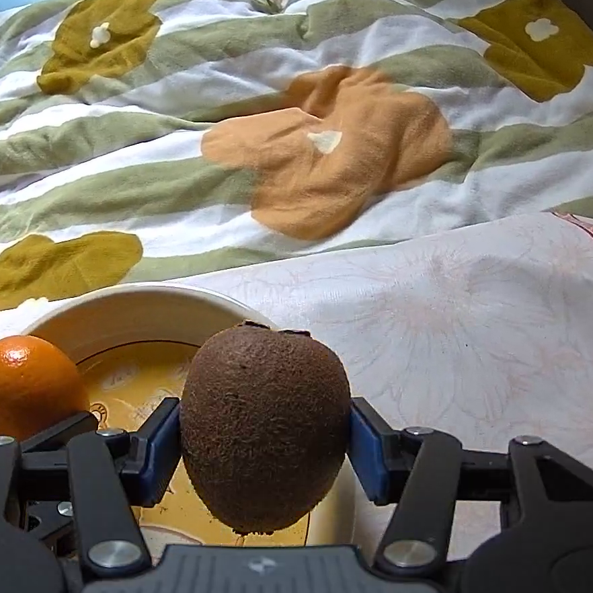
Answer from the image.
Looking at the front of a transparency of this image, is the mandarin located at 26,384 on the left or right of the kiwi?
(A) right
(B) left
B
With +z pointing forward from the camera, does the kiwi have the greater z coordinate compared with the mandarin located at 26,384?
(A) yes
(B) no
B
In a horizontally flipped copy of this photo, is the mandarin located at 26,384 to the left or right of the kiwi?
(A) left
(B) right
B
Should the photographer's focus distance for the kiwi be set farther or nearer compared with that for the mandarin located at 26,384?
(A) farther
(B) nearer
B
